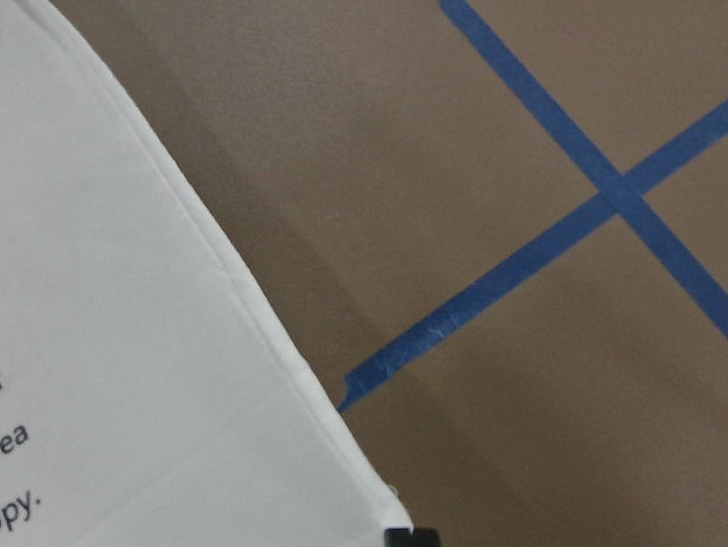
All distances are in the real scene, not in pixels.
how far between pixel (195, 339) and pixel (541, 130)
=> About 0.147 m apart.
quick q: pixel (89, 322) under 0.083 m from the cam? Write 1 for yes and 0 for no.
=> 0
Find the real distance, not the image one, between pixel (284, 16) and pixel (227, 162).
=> roughly 0.068 m
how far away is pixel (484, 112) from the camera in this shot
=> Around 0.205 m.
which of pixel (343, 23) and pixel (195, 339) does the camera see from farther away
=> That would be pixel (343, 23).
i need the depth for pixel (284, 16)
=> 0.225 m.
